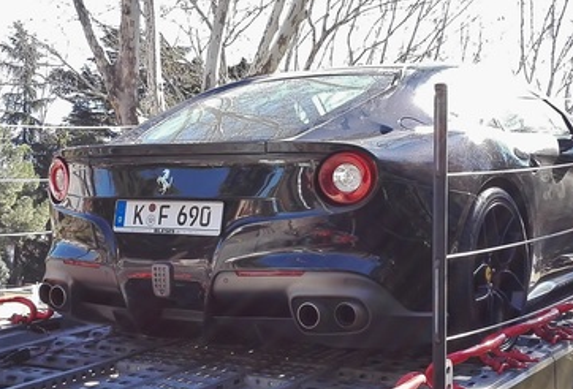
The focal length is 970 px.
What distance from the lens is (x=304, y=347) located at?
13.9 feet

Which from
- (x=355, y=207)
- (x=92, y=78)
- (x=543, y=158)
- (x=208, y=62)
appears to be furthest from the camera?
(x=92, y=78)

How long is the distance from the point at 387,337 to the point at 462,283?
1.39 ft

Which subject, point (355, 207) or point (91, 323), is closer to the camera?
point (355, 207)

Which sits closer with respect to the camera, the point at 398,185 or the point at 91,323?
the point at 398,185

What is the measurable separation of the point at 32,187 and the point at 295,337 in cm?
3860

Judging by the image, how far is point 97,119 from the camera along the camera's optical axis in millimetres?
35593

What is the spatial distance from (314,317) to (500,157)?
1.19 meters

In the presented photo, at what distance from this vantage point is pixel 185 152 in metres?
3.73

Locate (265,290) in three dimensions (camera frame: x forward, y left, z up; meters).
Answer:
(3.62, 0.08, -0.36)

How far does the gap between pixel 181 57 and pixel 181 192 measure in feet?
44.7

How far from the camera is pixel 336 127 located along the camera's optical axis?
3848 millimetres

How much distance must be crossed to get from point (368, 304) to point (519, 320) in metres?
0.92

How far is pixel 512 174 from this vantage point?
4.23m

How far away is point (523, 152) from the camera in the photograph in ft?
14.3

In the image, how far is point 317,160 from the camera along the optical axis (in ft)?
11.6

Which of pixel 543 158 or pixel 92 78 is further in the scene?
pixel 92 78

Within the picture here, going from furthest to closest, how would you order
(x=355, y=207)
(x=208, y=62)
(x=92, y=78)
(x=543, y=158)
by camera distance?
(x=92, y=78) > (x=208, y=62) > (x=543, y=158) > (x=355, y=207)

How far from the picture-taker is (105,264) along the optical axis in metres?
4.01

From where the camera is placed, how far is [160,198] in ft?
12.6

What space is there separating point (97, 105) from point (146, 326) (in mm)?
31663

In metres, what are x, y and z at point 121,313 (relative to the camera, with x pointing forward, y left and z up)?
(4.13, 0.71, -0.51)

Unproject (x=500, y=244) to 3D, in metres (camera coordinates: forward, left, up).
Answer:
(4.20, -0.92, -0.22)
